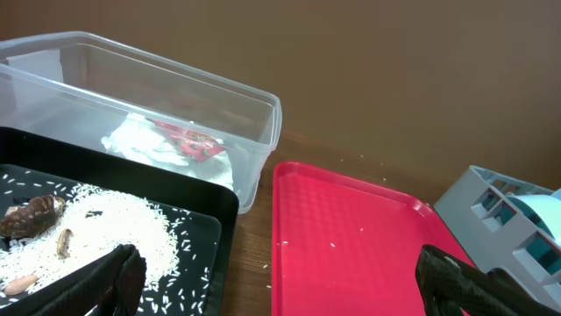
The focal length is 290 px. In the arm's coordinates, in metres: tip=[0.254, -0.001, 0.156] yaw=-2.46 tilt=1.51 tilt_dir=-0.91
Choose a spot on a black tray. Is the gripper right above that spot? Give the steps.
Black tray: pixel (39, 154)
Where the gripper would land: below the image
Error right in the image ≈ -0.216 m
Error up in the image ≈ 0.192 m
Image right, in the arm's axes = (cos(yaw), sin(yaw)) = (cos(-2.46), sin(-2.46)) = (-0.777, -0.630)
Image up, in the arm's axes = (-sin(yaw), cos(yaw)) = (0.630, -0.777)
Move = error right × image right + error up × image up = -0.216 × (-0.777, -0.630) + 0.192 × (0.630, -0.777) = (0.289, -0.013) m
New position = tip + move = (0.254, -0.001) + (0.289, -0.013) = (0.543, -0.014) m
Distance to move = √(0.289² + (-0.013)²) = 0.289 m
Lined up (within 0.02 m)? 0.289 ≥ 0.02, so no
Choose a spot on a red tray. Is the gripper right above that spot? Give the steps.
Red tray: pixel (353, 227)
Where the gripper would land: below the image
Error right in the image ≈ 0.169 m
Error up in the image ≈ 0.238 m
Image right, in the arm's axes = (cos(yaw), sin(yaw)) = (cos(-2.46), sin(-2.46)) = (-0.777, -0.630)
Image up, in the arm's axes = (-sin(yaw), cos(yaw)) = (0.630, -0.777)
Move = error right × image right + error up × image up = 0.169 × (-0.777, -0.630) + 0.238 × (0.630, -0.777) = (0.019, -0.291) m
New position = tip + move = (0.254, -0.001) + (0.019, -0.291) = (0.273, -0.292) m
Distance to move = √(0.019² + (-0.291)²) = 0.292 m
Lined up (within 0.02 m)? 0.292 ≥ 0.02, so no
